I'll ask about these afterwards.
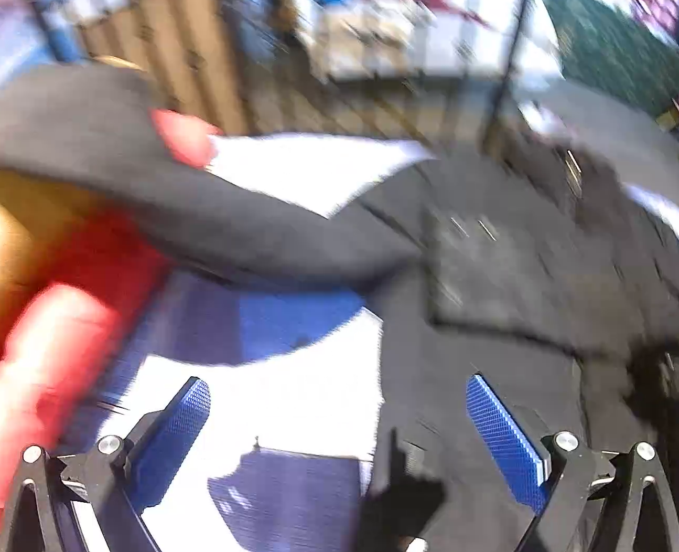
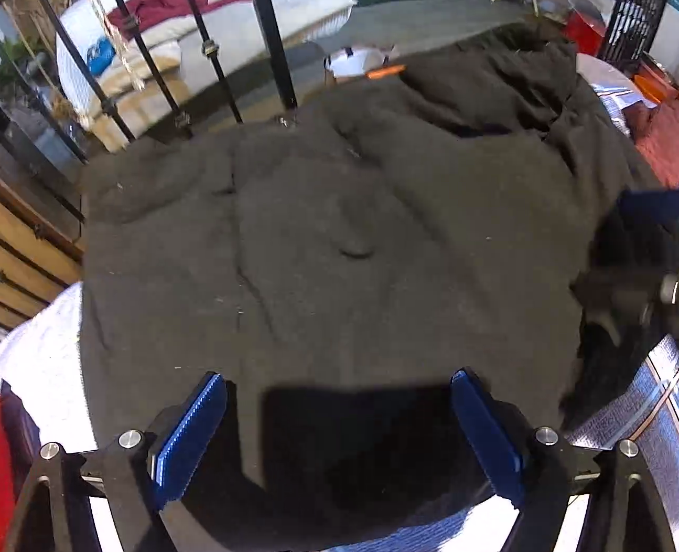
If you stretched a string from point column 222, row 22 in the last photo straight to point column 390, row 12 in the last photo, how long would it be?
Approximately 1.346 meters.
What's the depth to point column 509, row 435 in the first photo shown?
Approximately 0.077 meters.
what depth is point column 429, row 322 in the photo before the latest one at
Approximately 0.259 meters.
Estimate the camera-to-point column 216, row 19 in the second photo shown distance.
Approximately 0.850 meters.
